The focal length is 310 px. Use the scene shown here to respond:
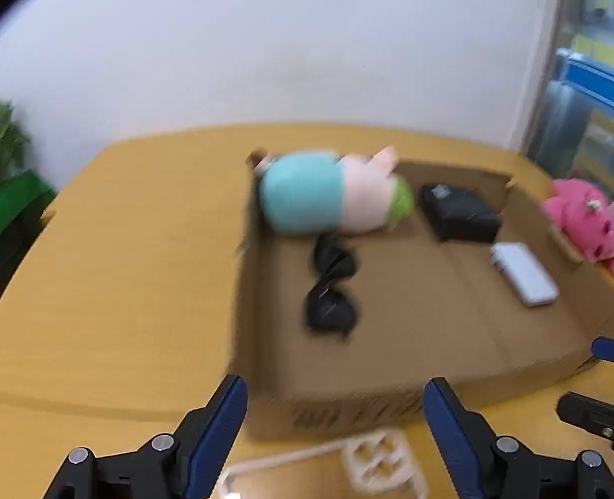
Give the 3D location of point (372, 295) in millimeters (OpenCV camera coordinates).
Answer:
(70, 49, 330)

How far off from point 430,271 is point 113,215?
49.5 centimetres

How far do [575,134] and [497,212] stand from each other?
658 mm

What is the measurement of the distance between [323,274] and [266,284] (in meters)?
0.06

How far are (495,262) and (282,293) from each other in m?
0.30

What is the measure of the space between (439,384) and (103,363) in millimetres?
305

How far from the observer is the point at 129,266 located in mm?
360

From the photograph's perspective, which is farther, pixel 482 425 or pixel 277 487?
pixel 277 487

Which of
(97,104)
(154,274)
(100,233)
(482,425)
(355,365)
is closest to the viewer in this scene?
(482,425)

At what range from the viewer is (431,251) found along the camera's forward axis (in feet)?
1.30

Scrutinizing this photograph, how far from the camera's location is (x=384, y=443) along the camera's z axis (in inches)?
8.02

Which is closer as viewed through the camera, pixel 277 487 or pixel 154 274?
pixel 277 487

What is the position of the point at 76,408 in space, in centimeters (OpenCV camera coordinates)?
(-22.7, 13.9, 21.1)

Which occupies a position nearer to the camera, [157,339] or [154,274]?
[157,339]

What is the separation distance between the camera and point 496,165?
746 millimetres

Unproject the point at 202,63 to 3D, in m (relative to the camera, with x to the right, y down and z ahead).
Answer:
(-0.282, -0.499, 0.691)

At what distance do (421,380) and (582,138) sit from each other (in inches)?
40.43

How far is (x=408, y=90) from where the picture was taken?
2.606 ft

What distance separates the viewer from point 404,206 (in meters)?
0.38

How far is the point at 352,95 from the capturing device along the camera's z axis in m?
0.80

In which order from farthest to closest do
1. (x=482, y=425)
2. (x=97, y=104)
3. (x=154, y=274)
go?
1. (x=97, y=104)
2. (x=154, y=274)
3. (x=482, y=425)

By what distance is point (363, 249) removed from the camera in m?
0.39

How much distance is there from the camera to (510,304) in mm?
326
